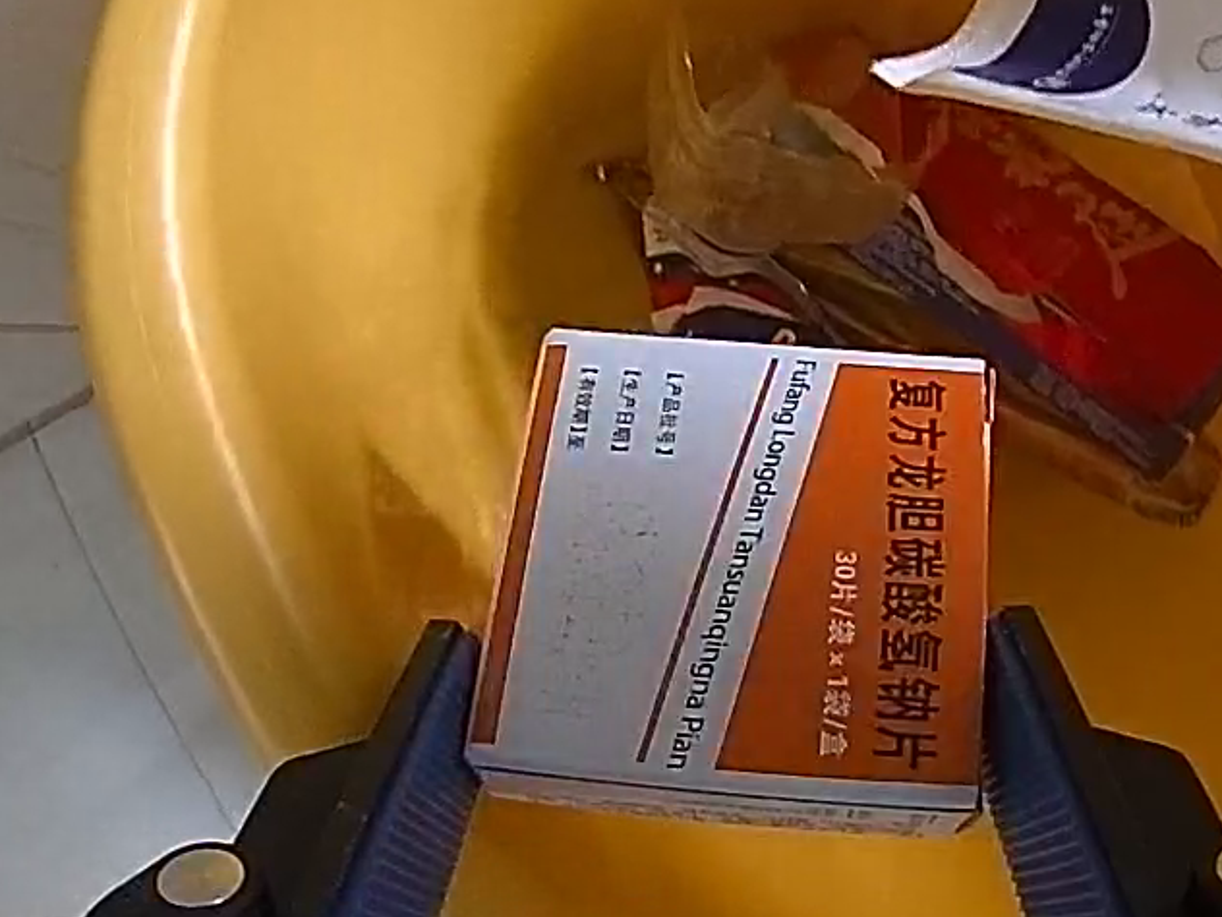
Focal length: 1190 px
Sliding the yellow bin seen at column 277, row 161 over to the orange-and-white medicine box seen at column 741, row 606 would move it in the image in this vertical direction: down.
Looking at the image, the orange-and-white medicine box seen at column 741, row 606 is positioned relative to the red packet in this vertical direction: down.
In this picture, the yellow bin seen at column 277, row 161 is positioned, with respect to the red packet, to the left.
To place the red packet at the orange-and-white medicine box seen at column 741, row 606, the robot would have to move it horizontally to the left in the image.
